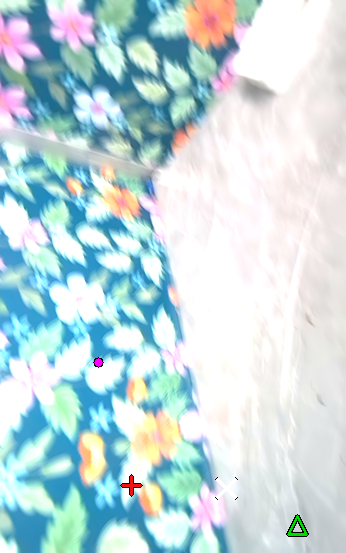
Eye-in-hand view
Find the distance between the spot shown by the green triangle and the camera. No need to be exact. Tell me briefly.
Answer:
Depth: 40cm.
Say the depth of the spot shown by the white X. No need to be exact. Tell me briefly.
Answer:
Looks like 51cm.
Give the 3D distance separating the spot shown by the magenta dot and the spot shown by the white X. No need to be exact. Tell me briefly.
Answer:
About 28cm, straight-line.
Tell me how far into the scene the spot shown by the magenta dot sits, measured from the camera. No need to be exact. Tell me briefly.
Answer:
55cm.
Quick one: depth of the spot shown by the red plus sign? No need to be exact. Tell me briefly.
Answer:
I'd estimate 50cm.
